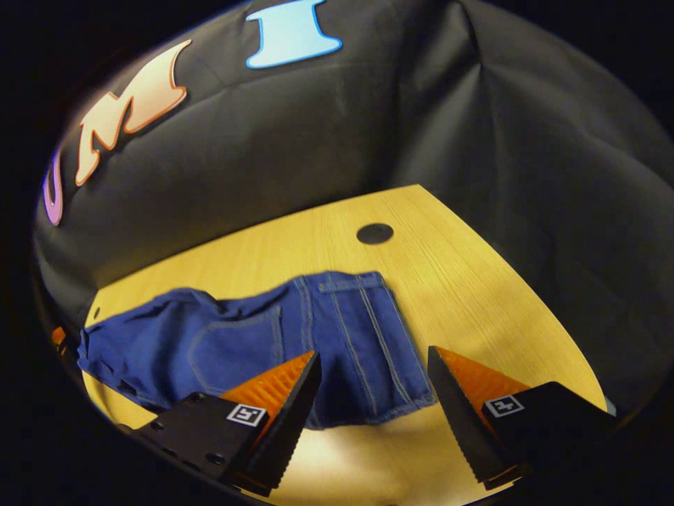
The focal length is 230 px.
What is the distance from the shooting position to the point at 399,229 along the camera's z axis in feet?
1.170

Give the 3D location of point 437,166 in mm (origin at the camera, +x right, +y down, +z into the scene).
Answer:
(241, -245, 486)

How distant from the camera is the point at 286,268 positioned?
13.44 inches

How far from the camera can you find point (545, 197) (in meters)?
0.347

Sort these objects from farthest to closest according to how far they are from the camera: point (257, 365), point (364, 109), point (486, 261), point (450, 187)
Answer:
point (450, 187)
point (364, 109)
point (486, 261)
point (257, 365)

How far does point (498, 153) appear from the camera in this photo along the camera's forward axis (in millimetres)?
427

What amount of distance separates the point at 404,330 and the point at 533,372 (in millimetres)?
146

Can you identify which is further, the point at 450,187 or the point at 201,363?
the point at 450,187

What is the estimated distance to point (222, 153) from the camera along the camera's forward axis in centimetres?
37.0

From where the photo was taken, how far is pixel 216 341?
0.696 feet

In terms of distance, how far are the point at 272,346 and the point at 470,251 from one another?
281 millimetres

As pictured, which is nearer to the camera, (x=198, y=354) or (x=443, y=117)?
(x=198, y=354)

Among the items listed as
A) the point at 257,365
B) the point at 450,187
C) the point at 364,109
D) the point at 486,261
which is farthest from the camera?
the point at 450,187

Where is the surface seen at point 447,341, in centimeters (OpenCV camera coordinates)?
(10.3, 9.6, 18.4)

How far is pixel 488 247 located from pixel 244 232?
18.49 inches

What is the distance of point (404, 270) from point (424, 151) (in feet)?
1.220

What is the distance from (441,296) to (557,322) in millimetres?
151

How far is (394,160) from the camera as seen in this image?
46.6 centimetres

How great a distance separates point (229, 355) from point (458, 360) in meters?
0.211

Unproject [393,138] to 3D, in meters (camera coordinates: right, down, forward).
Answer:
(0.114, -0.286, 0.429)

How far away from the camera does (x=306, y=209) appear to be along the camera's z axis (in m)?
0.499

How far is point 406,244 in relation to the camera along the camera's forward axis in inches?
12.65

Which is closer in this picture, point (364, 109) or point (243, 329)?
point (243, 329)
